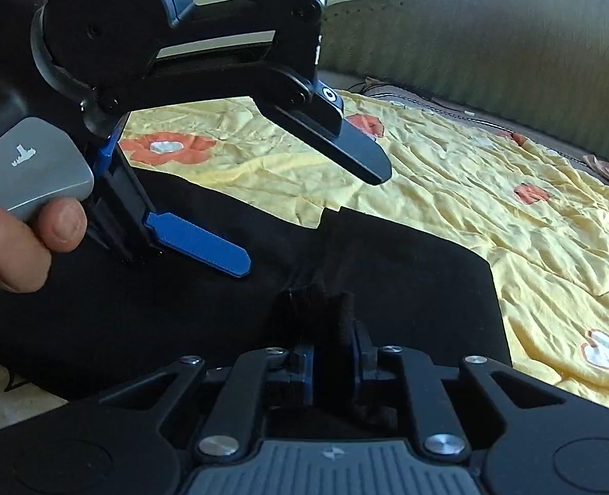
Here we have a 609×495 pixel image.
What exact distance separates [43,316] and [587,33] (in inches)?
73.54

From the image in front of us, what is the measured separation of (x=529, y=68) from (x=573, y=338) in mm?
1512

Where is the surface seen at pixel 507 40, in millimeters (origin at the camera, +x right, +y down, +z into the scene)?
(795, -828, 1213)

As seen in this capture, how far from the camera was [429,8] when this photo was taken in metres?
1.220

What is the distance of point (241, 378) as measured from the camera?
80mm

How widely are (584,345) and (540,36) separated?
5.087 ft

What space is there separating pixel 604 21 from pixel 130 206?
1.884 meters

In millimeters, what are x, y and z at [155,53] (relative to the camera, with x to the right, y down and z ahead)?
(-44, -55, 95)

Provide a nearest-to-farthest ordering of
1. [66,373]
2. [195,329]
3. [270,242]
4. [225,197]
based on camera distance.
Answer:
1. [66,373]
2. [195,329]
3. [270,242]
4. [225,197]

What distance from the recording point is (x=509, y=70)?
4.177 feet

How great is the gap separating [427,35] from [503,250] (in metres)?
1.339

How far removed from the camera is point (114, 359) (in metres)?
0.124

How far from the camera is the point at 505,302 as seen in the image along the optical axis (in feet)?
0.705

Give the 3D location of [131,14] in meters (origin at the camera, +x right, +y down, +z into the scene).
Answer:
(-0.049, -0.063, 0.083)

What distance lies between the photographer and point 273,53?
0.099 metres

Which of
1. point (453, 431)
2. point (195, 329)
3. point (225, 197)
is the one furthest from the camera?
point (225, 197)

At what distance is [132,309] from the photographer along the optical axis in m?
0.147

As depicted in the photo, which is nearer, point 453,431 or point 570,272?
point 453,431

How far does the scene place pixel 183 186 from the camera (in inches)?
9.72

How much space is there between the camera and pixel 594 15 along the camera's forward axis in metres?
1.054

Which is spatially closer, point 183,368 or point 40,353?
point 183,368

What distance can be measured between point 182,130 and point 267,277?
0.265 metres

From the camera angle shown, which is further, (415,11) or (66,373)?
(415,11)
